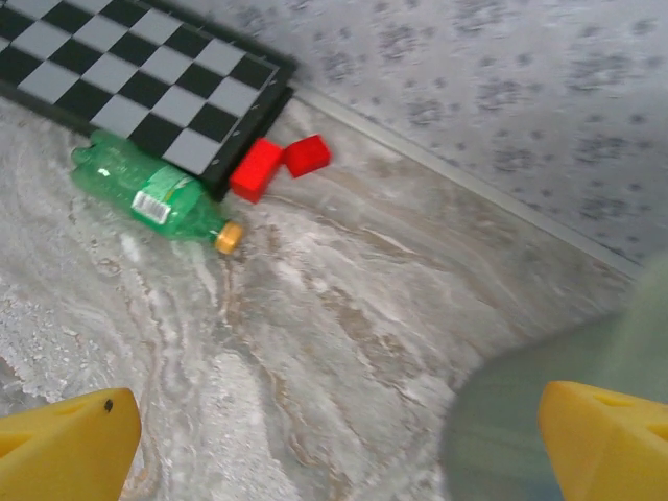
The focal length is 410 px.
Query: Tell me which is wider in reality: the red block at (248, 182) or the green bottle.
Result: the green bottle
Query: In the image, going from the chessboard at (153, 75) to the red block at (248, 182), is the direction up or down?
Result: down
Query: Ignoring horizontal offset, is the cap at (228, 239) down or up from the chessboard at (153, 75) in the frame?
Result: down
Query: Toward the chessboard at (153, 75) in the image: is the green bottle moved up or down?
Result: up
